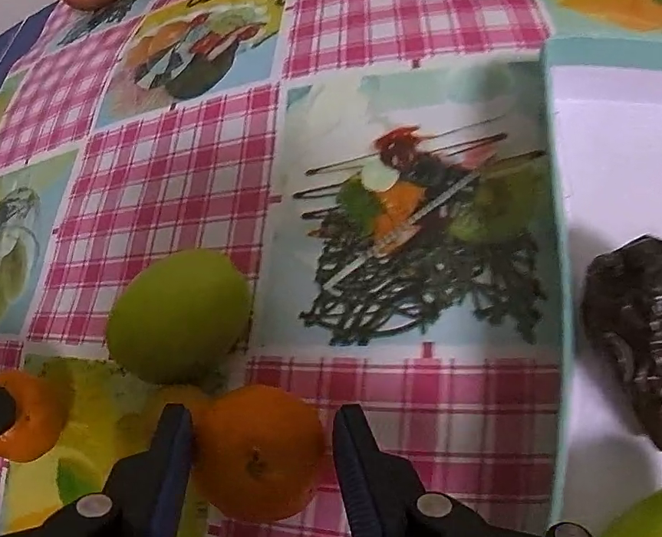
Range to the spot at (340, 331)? Around 0.151 meters
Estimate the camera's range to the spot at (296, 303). Around 0.160 meters
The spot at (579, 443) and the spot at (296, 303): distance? Around 0.102 meters
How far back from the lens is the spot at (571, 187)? Around 0.141 meters
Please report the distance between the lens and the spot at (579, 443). Around 0.112 meters
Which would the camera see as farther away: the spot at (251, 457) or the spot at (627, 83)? The spot at (627, 83)
